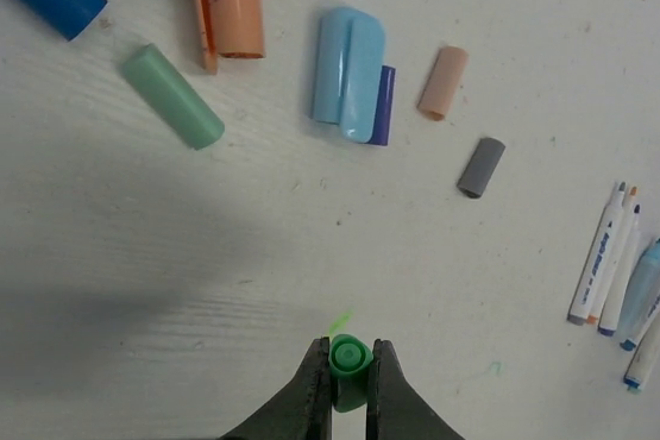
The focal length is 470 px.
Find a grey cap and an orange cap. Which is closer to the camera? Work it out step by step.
Grey cap: at (489, 151), depth ≈ 23.3 cm
Orange cap: at (230, 8), depth ≈ 12.7 cm
Comparison: 12.7 < 23.3
Answer: orange cap
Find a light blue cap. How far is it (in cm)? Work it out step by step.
Location: (351, 36)
Opposite edges: (343, 134), (355, 10)
Apparent size = sqrt((355 - 343)^2 + (134 - 10)^2) = 125 px
Real size ≈ 4.2 cm
Distance = focal length * real size / apparent size = 470 * 4.2 / 125 = 15.8 cm
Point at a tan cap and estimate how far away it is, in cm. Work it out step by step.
Location: (444, 80)
Opposite edges: (429, 117), (456, 48)
Apparent size = sqrt((456 - 429)^2 + (117 - 48)^2) = 74 px
Real size ≈ 3.1 cm
Distance = focal length * real size / apparent size = 470 * 3.1 / 74 = 19.7 cm
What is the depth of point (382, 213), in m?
0.208
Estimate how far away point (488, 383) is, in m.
0.304
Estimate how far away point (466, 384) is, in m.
0.288
